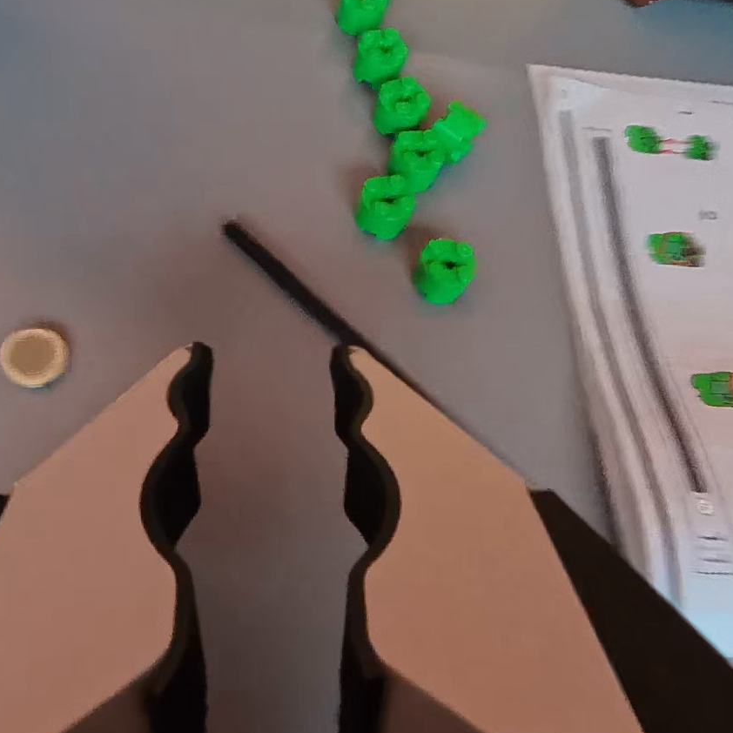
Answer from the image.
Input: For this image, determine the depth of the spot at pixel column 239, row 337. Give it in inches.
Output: 7.6 in
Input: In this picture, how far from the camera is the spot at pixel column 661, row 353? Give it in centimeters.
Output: 21.7 cm
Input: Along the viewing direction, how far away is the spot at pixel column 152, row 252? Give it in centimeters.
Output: 19.7 cm
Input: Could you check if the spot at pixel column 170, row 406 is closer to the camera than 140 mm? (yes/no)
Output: yes
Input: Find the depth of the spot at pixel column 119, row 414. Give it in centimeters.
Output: 10.6 cm
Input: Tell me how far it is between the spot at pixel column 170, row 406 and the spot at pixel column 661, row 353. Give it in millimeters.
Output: 159 mm
